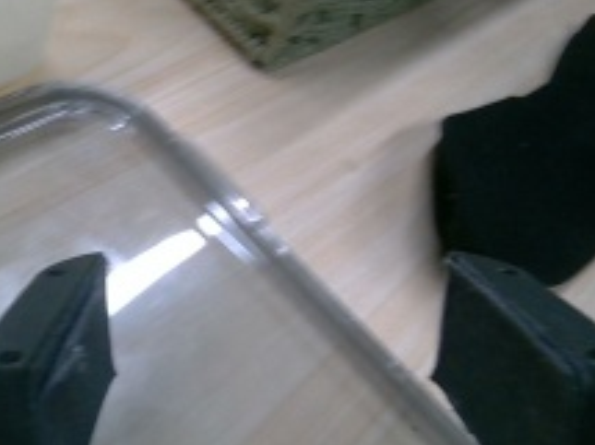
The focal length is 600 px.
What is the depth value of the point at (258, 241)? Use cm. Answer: 18.6 centimetres
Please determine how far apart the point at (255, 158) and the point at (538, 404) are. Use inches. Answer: 5.7 inches
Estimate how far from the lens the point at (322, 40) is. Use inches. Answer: 9.9 inches
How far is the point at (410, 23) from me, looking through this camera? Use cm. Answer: 30.6 centimetres
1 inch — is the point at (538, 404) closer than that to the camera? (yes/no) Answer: no
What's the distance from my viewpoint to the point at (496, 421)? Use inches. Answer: 3.5 inches
